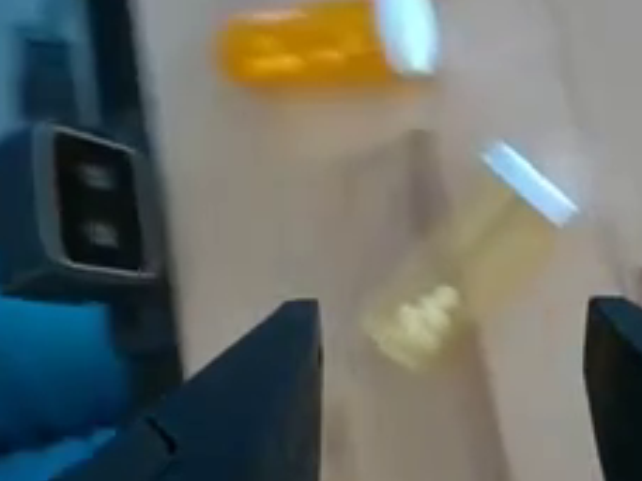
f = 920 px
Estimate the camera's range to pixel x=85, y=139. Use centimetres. 27.8 centimetres
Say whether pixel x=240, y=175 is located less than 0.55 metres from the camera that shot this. yes
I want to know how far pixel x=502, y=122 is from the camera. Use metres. 0.258 metres
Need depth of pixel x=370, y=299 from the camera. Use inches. 10.6 inches
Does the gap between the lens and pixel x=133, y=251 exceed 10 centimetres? yes
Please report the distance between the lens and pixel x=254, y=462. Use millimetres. 69 millimetres
